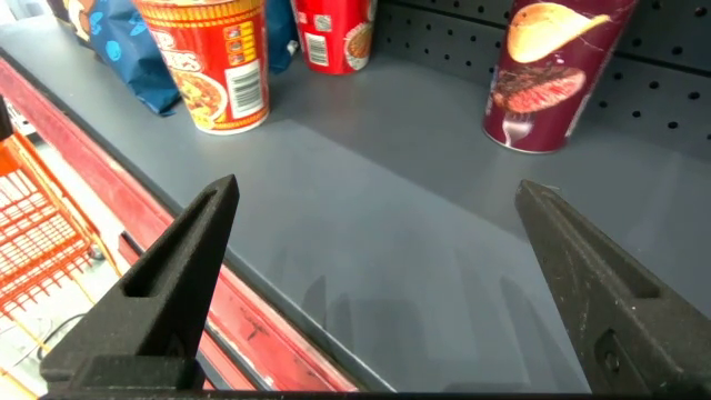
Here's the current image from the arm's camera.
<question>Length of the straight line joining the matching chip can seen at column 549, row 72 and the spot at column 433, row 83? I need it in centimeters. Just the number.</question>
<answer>12.3</answer>
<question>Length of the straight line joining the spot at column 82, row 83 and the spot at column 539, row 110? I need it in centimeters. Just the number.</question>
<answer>40.0</answer>
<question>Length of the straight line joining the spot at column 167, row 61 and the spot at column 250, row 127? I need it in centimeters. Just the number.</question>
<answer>7.3</answer>
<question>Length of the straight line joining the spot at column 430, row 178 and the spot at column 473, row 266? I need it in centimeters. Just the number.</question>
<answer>7.4</answer>
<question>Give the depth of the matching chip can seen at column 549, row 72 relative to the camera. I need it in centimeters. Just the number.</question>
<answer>23.7</answer>
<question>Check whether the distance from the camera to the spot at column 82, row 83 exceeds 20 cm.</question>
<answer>yep</answer>
